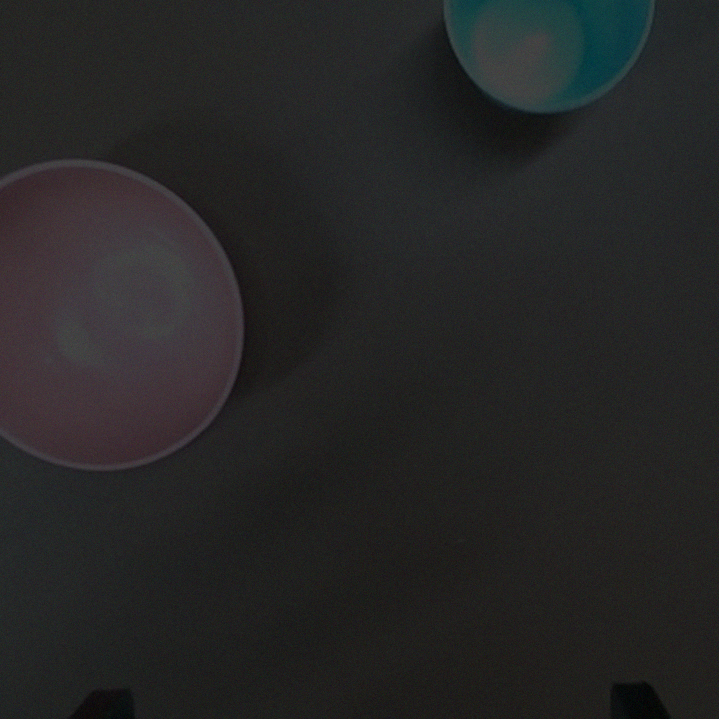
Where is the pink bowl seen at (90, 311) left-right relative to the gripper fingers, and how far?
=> 151 millimeters left
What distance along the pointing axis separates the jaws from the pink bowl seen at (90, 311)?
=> 237 millimeters
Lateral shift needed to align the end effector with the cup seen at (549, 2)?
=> 66 millimeters right
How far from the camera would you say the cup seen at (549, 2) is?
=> 355 millimeters
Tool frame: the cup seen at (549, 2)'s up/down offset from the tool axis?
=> 212 millimeters up
